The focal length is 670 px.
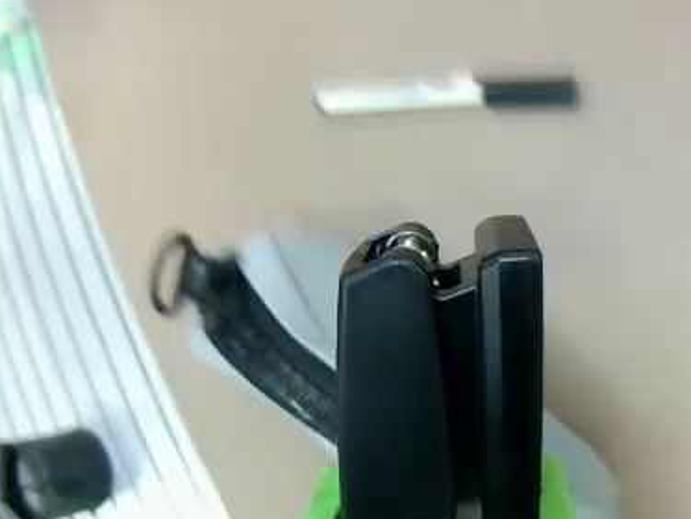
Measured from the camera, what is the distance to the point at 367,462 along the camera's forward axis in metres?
0.121

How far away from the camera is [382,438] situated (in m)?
0.119

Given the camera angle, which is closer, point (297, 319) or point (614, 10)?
point (297, 319)

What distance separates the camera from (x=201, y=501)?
0.530 meters

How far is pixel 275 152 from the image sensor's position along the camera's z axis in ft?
1.252

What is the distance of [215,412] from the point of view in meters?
0.380

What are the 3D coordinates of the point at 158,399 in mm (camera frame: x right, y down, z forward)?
(-159, 115, 551)

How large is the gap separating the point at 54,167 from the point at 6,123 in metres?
0.098

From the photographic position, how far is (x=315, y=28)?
15.00 inches

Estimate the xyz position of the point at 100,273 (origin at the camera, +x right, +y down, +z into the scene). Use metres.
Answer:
(-0.219, 0.009, 0.581)

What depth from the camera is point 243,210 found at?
0.385m

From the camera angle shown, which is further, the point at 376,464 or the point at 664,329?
the point at 664,329

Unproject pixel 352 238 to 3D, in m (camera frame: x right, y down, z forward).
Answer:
(0.004, -0.011, 0.360)

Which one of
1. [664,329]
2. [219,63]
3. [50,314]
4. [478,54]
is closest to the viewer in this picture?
[664,329]

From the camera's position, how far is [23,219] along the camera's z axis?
620mm

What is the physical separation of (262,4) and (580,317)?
0.260 meters

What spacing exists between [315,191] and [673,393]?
0.705 feet

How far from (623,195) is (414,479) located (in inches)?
9.68

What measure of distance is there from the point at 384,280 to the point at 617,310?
0.769 ft

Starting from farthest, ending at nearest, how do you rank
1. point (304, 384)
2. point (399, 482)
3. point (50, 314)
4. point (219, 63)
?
1. point (50, 314)
2. point (219, 63)
3. point (304, 384)
4. point (399, 482)

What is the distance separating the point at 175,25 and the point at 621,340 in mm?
328

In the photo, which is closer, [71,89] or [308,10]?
[308,10]

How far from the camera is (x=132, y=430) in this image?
0.557 meters
